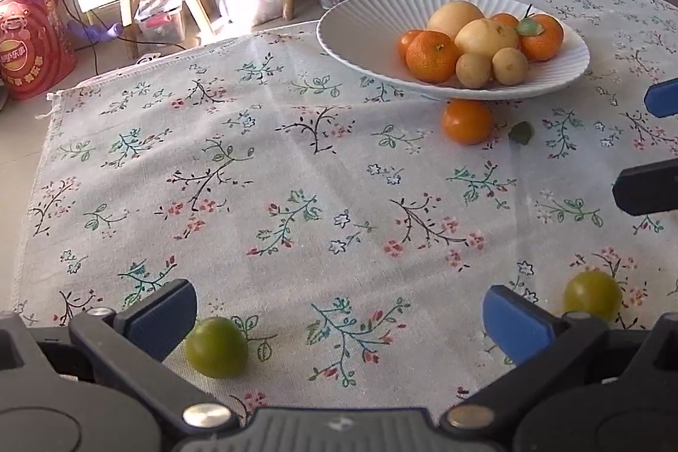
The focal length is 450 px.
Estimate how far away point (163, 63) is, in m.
0.403
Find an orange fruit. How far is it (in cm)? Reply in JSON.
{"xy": [432, 58], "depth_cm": 29.5}
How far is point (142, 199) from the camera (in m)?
0.267
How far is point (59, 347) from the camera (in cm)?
7.6
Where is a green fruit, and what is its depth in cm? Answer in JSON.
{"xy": [215, 348], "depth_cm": 17.5}
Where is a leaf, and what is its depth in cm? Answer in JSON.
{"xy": [522, 131], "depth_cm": 29.7}
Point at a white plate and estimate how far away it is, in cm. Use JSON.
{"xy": [358, 31], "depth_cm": 35.2}
